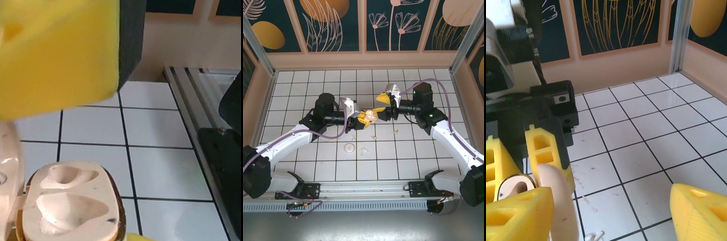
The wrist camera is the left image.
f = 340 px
[request] I need to know if the spot at pixel 154,13 is closer than 0.3 meters to the camera. Reply YES or NO.
[reply] NO
[request] How far off is the spot at pixel 140,114 from whoever took this picture? No need to be exact.
[reply] approx. 0.58 meters
[request] What depth does the camera see the spot at pixel 201,27 at? No need to be exact.
[reply] approx. 0.69 meters
[request] Estimate depth: the spot at pixel 35,45. No need to be exact.
[reply] approx. 0.07 meters
[request] Is the camera closer to the spot at pixel 93,236 than to the spot at pixel 109,53? Reply YES or NO.
[reply] YES
